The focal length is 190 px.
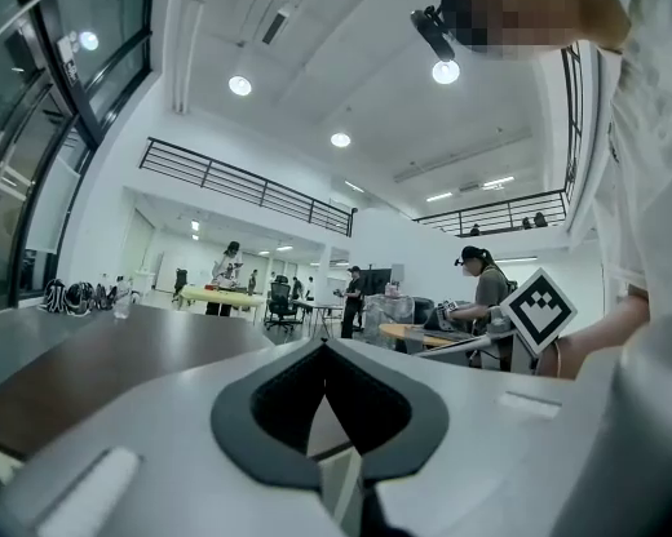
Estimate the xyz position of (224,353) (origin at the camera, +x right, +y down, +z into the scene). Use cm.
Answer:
(-37.4, 29.7, 58.8)

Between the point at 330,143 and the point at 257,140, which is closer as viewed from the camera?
the point at 257,140

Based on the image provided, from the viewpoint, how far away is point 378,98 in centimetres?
382.8

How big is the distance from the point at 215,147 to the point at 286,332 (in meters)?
4.629

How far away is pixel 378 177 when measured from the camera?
7012 mm

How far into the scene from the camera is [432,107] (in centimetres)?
381.0

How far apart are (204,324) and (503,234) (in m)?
5.699

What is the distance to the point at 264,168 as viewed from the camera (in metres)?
4.549

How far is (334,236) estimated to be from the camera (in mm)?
5890

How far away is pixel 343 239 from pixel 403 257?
2292mm

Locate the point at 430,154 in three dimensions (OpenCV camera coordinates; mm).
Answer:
(3243, -3752, 5539)

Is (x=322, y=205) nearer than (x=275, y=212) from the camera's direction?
No

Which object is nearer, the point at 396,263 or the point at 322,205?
the point at 396,263

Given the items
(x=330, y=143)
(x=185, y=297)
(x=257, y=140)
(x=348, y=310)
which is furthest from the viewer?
(x=330, y=143)

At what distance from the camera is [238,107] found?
3.710 m

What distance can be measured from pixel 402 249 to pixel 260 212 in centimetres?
354.1

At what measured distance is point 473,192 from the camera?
22.407 feet

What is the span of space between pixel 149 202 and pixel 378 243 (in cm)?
576.3

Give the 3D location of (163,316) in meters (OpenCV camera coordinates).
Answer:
(-0.847, 0.264, 0.765)

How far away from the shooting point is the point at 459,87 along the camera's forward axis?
302.9 cm

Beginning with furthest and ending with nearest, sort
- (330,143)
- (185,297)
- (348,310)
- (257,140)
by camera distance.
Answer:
(330,143) → (257,140) → (348,310) → (185,297)

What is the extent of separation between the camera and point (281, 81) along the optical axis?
3.419 metres

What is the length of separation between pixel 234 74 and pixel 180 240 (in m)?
6.146
